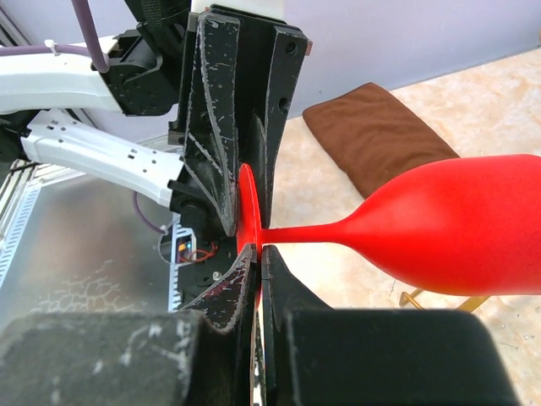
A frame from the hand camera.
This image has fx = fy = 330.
Of the point at (x=249, y=119) and the point at (x=330, y=139), the one sitting further away is the point at (x=330, y=139).
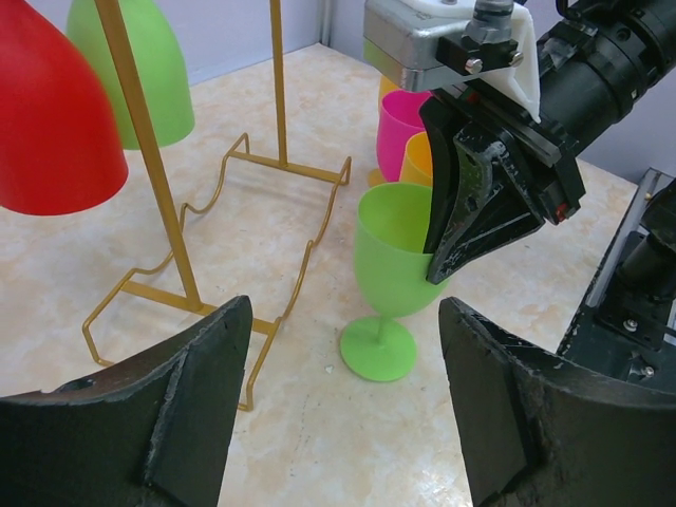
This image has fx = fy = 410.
Of the point at (x=525, y=286) and the point at (x=589, y=105), the one sitting further away is the point at (x=525, y=286).
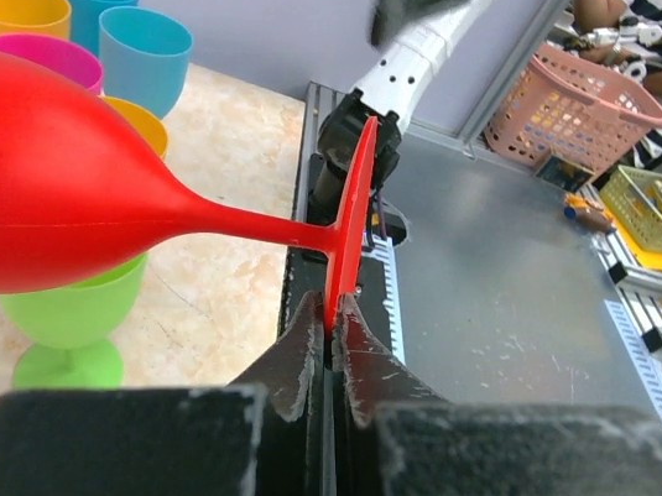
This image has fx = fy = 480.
Of the point at (x=212, y=393) and the point at (x=222, y=371), the one sitting further away is the point at (x=222, y=371).
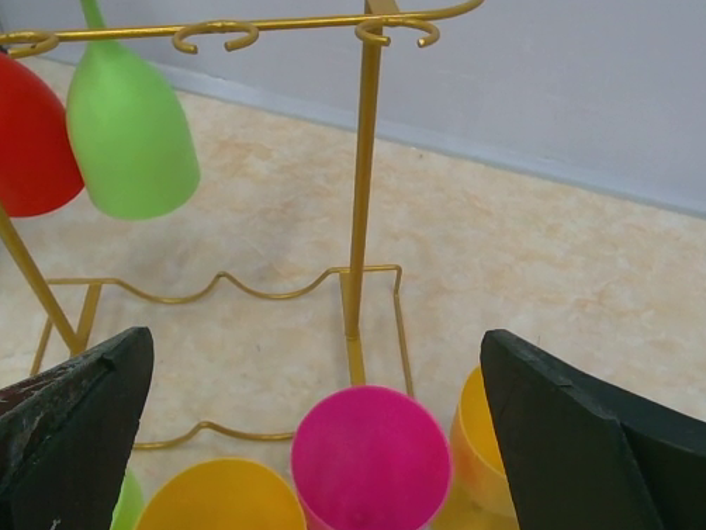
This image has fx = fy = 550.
Of the point at (x=218, y=311) and the point at (x=338, y=489), the one sitting further away is the point at (x=218, y=311).
